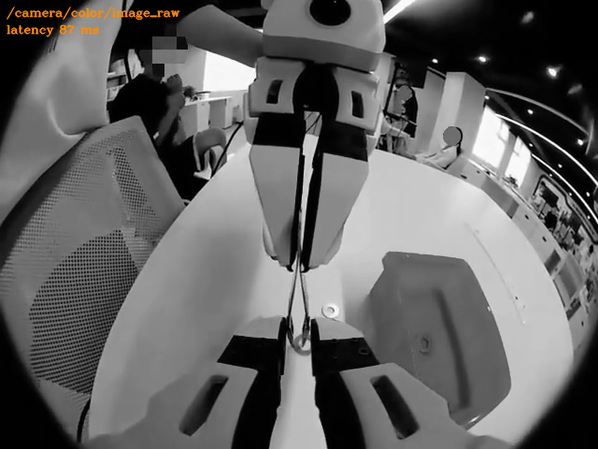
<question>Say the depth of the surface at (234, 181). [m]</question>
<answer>0.330 m.</answer>
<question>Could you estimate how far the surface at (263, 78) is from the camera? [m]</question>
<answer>0.089 m.</answer>
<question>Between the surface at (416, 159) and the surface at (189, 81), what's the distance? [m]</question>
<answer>4.776 m.</answer>
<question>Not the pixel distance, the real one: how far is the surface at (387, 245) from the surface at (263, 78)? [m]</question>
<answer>0.241 m.</answer>
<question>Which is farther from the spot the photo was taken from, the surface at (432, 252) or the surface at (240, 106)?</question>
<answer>The surface at (240, 106).</answer>
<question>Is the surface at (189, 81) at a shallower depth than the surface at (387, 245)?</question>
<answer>No.</answer>
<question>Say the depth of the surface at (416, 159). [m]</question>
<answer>1.838 m.</answer>
